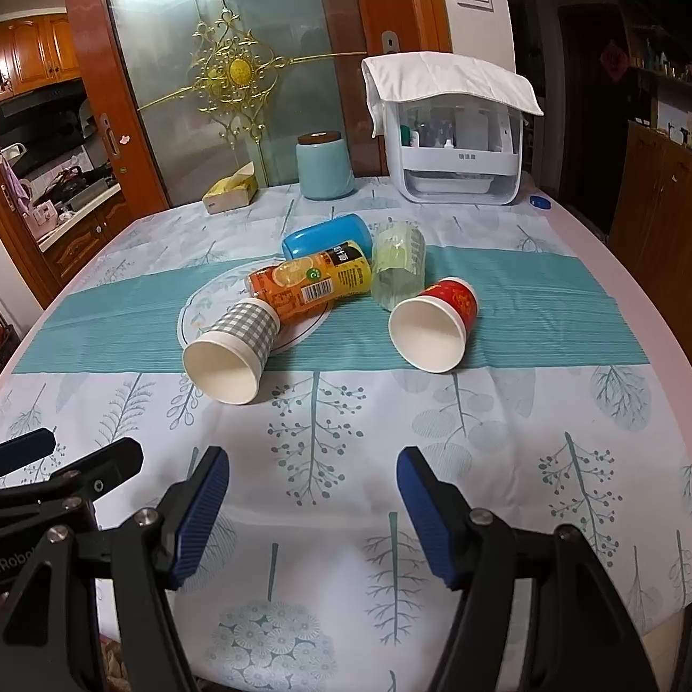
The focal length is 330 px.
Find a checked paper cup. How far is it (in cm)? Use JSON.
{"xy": [224, 361], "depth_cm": 27.2}
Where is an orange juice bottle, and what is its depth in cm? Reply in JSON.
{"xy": [301, 284], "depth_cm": 31.7}
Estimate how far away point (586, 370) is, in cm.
24.4
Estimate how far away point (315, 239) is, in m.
0.37
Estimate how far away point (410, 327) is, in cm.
27.8
